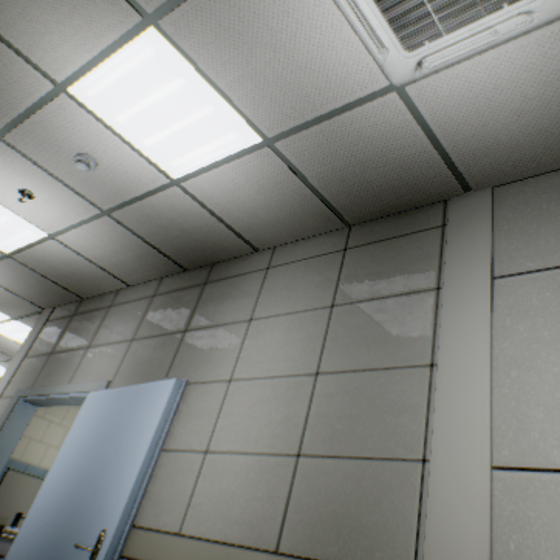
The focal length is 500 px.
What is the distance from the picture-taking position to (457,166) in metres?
2.97

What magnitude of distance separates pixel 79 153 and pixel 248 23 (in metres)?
1.97

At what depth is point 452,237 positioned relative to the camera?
3.05 metres

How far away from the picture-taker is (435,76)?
96.8 inches

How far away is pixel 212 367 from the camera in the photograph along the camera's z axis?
159 inches

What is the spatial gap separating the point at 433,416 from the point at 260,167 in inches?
78.5

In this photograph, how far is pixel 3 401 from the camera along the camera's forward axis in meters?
6.34

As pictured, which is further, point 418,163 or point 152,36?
point 418,163

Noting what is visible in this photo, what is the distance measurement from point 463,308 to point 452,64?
1340mm

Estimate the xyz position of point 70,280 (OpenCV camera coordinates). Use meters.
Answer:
(-2.37, -0.05, 6.13)

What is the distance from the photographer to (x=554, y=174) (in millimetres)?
2788

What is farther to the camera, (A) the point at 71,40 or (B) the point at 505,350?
(A) the point at 71,40

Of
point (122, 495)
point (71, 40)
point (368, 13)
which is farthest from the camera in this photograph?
point (122, 495)

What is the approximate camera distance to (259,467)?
10.5ft

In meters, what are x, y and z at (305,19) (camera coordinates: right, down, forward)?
(0.13, -1.35, 2.39)

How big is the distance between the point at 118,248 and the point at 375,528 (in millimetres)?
3640

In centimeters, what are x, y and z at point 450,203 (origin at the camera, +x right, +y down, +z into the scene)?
(117, -53, 320)

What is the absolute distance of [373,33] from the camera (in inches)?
90.3

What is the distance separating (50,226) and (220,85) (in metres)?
2.90

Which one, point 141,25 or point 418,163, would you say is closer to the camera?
point 141,25

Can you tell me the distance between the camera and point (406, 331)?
2.96 metres

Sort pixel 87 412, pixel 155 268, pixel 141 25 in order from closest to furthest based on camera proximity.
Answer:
pixel 141 25 < pixel 87 412 < pixel 155 268

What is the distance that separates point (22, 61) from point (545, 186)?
3391mm
